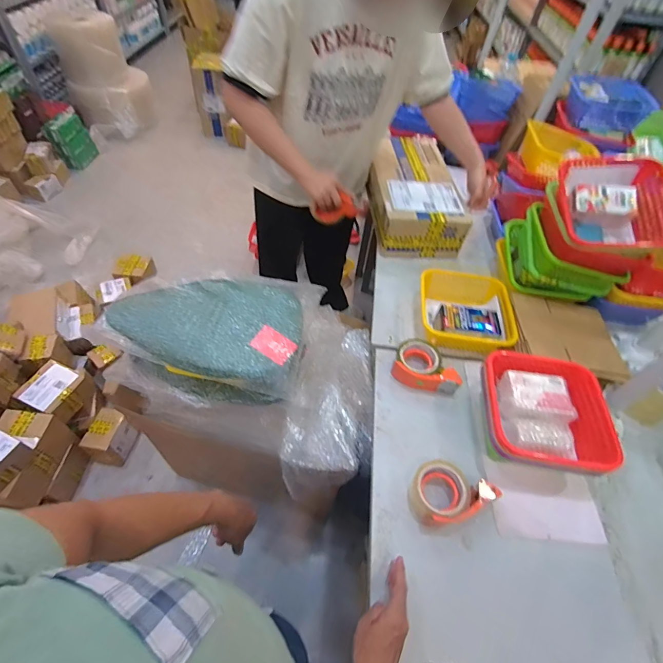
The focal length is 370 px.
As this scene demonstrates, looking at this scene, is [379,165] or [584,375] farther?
[379,165]

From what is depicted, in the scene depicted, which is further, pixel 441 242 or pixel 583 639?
pixel 441 242

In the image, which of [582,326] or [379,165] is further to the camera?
[379,165]

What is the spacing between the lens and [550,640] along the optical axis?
1.874 feet

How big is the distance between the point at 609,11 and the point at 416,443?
160.2cm

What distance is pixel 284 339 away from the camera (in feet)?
2.687

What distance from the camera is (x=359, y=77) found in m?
0.948

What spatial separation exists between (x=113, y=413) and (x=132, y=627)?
135.6 centimetres

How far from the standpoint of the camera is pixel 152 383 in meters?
0.929

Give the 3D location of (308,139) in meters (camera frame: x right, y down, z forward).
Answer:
(-0.064, -0.526, 1.007)

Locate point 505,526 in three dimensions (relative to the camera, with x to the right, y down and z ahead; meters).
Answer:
(0.315, 0.354, 0.667)

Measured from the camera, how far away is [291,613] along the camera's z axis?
3.903 ft

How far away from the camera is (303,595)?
1222 millimetres

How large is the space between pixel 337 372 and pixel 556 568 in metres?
0.573

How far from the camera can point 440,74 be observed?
3.351ft

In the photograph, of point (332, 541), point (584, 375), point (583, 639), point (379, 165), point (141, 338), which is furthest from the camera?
point (332, 541)

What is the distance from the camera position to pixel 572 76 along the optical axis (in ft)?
3.851

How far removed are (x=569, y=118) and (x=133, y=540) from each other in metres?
1.547

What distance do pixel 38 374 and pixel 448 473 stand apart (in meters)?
1.351

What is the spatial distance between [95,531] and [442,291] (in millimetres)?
956

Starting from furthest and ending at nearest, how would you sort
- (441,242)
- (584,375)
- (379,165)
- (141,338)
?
1. (379,165)
2. (441,242)
3. (141,338)
4. (584,375)

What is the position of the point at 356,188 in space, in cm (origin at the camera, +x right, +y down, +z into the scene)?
(8.7, -49.3, 126.4)

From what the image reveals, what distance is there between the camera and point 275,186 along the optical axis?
3.894 feet
